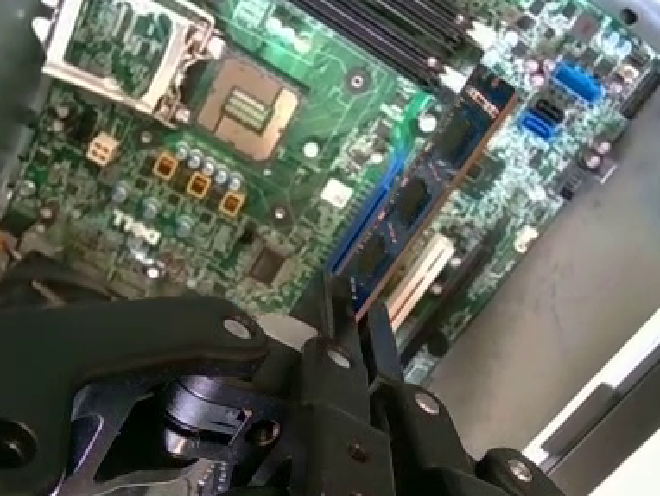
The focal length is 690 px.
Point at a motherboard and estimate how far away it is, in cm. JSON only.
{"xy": [374, 104], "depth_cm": 32.0}
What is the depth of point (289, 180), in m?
0.340
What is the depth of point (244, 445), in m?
0.112
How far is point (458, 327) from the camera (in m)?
0.377
